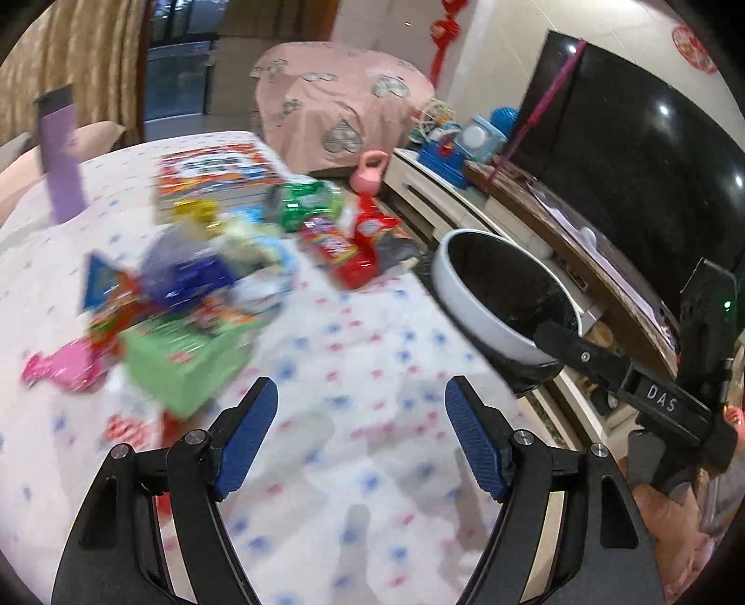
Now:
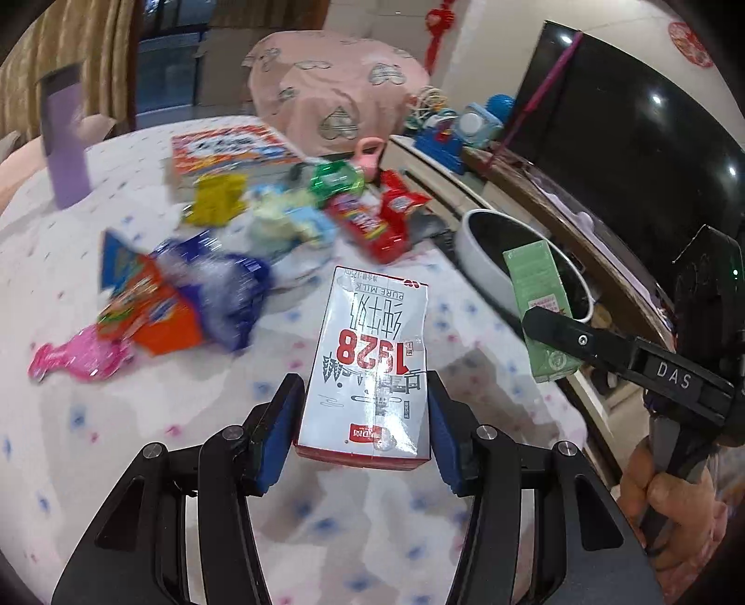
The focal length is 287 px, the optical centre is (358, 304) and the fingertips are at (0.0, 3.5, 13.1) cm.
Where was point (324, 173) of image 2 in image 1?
[300, 194]
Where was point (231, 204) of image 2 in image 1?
[204, 227]
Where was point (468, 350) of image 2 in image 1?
[430, 382]
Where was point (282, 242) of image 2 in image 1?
[246, 267]
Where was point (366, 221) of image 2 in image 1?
[335, 246]
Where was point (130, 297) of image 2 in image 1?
[112, 310]
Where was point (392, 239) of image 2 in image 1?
[360, 264]
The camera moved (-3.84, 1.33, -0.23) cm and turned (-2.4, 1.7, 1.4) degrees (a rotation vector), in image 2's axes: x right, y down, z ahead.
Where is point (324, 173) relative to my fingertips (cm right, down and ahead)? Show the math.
In image 1: (300, 194)
Lens distortion: small
With the camera's turn undone = (300, 194) rotated by (2.4, -1.7, -1.4) degrees = (287, 181)
Parallax in x = 287 − 324 = -37 px
Pixels from centre = 287 − 358 = -71 px
Depth = (focal length × move right − pixels from centre × move ahead) ÷ parallax = (287 × (-3.84) − (-71) × (-0.23)) ÷ (-37) = (-1102.08 − 16.33) ÷ (-37) = -1118.41 ÷ (-37) = 30.2 cm
Right of the camera ≈ -3.9 cm
Down from the camera ≈ -15.0 cm
Offset = (right, down, depth) − fingertips = (-3.9, -15.0, 30.2) − (0.0, 3.5, 13.1) = (-3.9, -18.5, 17.1) cm
Between the fingers? no
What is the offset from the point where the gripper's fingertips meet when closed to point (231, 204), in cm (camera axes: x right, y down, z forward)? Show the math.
In image 1: (204, 227)
Lens distortion: too large to triangulate
Estimated depth ≈ 23.2 cm
Right of the camera ≈ -11.5 cm
Down from the camera ≈ -9.1 cm
Offset = (right, down, depth) − fingertips = (-11.5, -9.1, 23.2) − (0.0, 3.5, 13.1) = (-11.5, -12.6, 10.1) cm
Between the fingers? no
